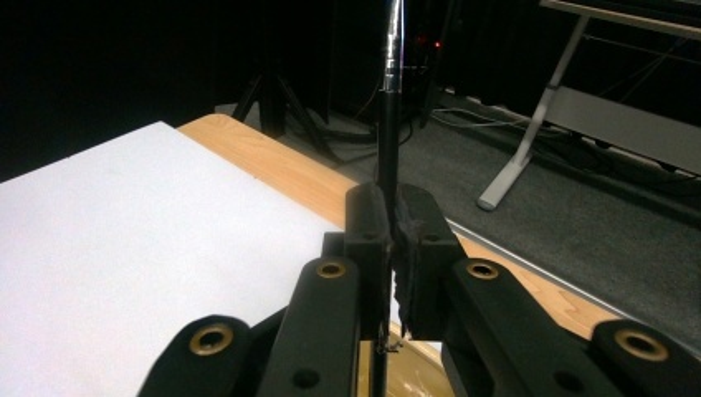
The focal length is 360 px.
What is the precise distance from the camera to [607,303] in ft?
3.73

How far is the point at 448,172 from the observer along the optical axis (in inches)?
62.69

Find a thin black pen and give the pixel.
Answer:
(389, 124)

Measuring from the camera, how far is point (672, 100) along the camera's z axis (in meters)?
1.34

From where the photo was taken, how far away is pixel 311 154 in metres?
1.60

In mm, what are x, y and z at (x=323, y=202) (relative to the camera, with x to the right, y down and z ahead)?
(-33, 6, 449)

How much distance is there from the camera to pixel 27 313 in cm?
29.0

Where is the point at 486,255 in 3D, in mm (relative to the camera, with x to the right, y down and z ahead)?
(152, 64, 399)

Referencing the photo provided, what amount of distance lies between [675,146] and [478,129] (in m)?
0.81

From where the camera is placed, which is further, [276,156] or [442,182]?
[442,182]

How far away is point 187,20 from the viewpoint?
3.638ft

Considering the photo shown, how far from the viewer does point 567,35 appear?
162.4cm

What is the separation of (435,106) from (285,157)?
5.569 feet

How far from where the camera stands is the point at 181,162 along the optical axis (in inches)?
17.81

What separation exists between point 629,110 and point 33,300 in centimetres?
166.4

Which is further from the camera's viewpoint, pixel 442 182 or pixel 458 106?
pixel 458 106

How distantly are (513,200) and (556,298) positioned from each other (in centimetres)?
120.7

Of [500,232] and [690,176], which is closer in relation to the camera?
[500,232]
